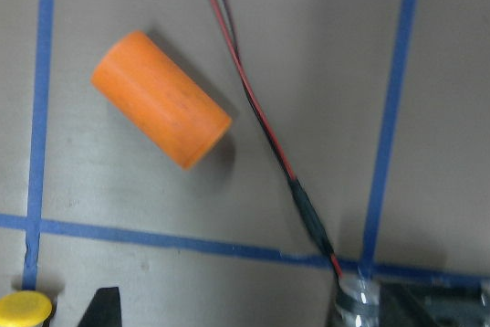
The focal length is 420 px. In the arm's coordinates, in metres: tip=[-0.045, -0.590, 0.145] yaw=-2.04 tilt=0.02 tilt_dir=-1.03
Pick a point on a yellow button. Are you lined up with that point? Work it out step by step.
Yellow button: at (19, 311)
Spot straight below the gripper: (230, 205)
Error right in the image ≈ -0.142 m
Error up in the image ≈ -0.062 m
Image right, in the arm's axes = (cos(yaw), sin(yaw)) = (cos(-2.04), sin(-2.04)) = (-0.452, -0.892)
Image up, in the arm's axes = (-sin(yaw), cos(yaw)) = (0.892, -0.452)
Move = error right * image right + error up * image up = -0.142 * (-0.452, -0.892) + (-0.062) * (0.892, -0.452) = (0.009, 0.155) m
Target = tip + move = (-0.045, -0.590) + (0.009, 0.155) = (-0.036, -0.435) m
Length of the move = sqrt(0.009^2 + 0.155^2) = 0.155 m
Lined up (within 0.02 m)? 0.155 >= 0.02, so no
